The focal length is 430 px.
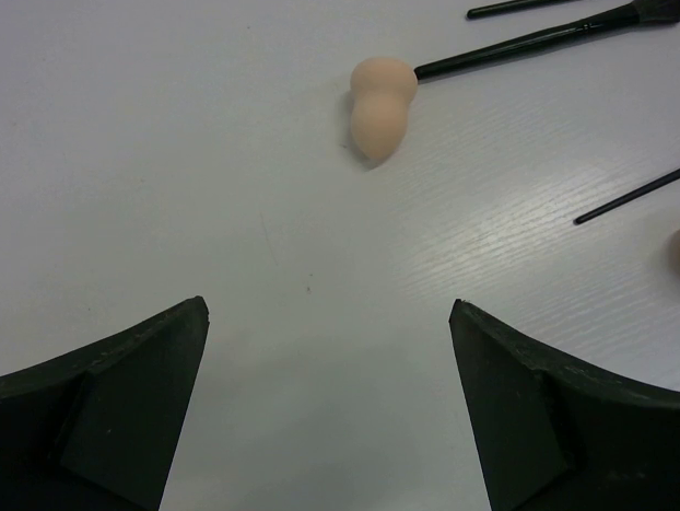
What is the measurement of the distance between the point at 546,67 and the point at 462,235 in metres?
0.121

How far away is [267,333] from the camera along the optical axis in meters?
0.262

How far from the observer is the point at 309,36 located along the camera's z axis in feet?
0.941

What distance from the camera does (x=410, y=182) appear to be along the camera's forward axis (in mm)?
266

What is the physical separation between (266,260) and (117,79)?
0.169 m

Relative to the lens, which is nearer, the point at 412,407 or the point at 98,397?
the point at 98,397

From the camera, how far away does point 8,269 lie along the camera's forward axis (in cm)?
28.5

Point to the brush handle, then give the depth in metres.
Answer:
(518, 45), 0.263 metres

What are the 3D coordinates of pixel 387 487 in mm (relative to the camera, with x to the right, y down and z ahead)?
(27, 133, 243)

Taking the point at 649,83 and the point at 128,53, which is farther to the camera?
the point at 128,53

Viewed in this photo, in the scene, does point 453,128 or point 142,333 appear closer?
point 142,333

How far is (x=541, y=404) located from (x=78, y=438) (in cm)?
8.8

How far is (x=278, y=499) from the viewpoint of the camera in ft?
0.815

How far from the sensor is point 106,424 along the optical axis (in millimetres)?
89

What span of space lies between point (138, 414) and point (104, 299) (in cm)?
20.2

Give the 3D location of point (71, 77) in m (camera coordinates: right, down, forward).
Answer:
(-0.189, -0.125, 0.301)

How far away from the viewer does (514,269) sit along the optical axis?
25.2 centimetres

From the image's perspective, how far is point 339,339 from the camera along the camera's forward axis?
0.257 metres
